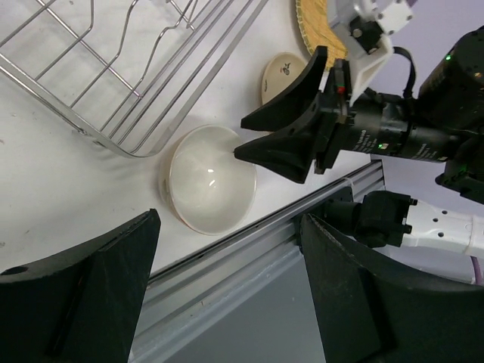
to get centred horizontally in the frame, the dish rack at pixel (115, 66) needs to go right.
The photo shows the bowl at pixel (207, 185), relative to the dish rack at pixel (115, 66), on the right.
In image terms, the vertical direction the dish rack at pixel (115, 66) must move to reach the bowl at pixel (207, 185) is down.
